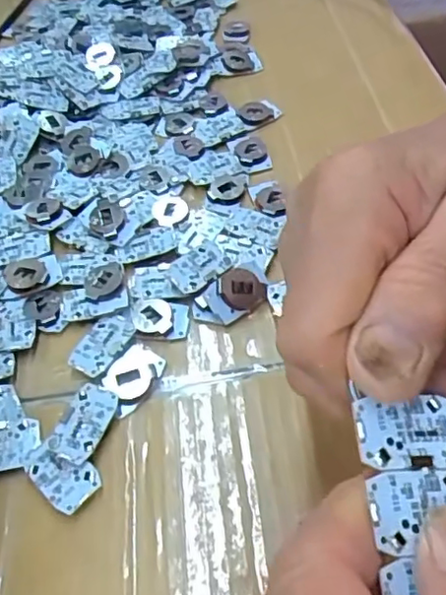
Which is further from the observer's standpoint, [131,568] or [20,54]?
[20,54]

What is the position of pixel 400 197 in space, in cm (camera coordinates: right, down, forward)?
(4.8, -2.7, 16.3)

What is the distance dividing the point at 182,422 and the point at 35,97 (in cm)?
21.8

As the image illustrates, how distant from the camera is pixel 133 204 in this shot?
29.9cm

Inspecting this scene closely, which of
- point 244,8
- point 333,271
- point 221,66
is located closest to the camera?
point 333,271

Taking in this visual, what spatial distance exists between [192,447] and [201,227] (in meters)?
0.107

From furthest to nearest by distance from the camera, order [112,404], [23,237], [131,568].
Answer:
[23,237] > [112,404] > [131,568]

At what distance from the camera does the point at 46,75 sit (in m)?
0.349

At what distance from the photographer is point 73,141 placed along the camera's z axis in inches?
12.78

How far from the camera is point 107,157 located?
32.2cm

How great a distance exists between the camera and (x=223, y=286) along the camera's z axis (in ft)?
0.844

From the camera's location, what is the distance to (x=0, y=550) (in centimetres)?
21.3

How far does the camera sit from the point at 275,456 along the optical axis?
8.89 inches

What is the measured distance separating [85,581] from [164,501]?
0.035 meters

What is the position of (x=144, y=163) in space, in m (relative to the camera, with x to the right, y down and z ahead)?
(-0.043, -0.073, 0.321)

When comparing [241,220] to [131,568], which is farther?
[241,220]

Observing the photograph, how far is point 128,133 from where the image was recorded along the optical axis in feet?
1.102

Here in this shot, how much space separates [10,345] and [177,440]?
8.3 centimetres

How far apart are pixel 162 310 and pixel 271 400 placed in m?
0.060

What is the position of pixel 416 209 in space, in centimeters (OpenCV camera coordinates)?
(5.3, -2.4, 16.6)

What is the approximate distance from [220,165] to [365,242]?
170 millimetres

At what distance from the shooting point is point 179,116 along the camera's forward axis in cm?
34.5
